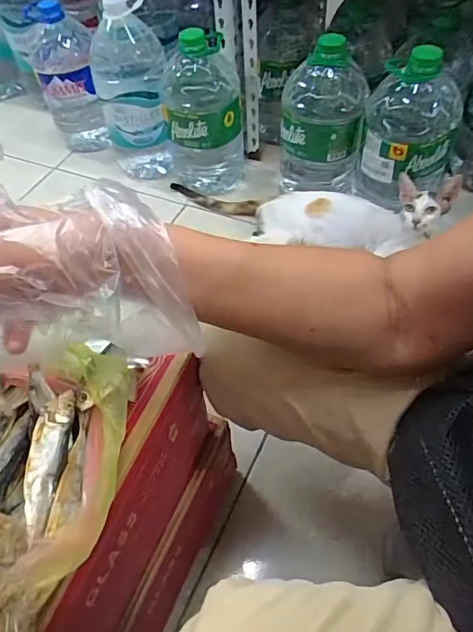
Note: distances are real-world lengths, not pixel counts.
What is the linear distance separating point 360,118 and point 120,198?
2.414 feet

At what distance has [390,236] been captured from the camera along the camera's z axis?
91.0cm

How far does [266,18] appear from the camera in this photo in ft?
3.558

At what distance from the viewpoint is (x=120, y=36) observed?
998 millimetres

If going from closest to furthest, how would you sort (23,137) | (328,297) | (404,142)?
(328,297)
(404,142)
(23,137)

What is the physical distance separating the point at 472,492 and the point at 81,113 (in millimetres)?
1201

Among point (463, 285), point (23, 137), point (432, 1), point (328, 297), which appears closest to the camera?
point (463, 285)

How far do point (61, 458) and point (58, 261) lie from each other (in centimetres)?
14.7

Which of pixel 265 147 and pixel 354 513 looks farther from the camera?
pixel 265 147

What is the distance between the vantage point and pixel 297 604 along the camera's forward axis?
11.69 inches

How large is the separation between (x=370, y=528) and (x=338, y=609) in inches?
16.06

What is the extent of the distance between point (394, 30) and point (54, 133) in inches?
36.01

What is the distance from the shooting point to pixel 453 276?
0.325 meters

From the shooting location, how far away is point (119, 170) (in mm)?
1188

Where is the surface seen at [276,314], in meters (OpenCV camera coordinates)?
(0.029, -0.001, 0.347)

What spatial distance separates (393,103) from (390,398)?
0.680m

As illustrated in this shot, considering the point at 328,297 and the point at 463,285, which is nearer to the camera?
the point at 463,285

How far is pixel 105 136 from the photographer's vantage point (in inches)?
49.53

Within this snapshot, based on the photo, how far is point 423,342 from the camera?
0.360m

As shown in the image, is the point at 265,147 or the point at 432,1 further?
the point at 265,147

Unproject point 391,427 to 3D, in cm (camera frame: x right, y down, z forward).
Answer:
(13.4, 9.6, 41.6)

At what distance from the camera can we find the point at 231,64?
990 millimetres

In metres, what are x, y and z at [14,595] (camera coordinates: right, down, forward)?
(-0.094, 0.118, 0.200)
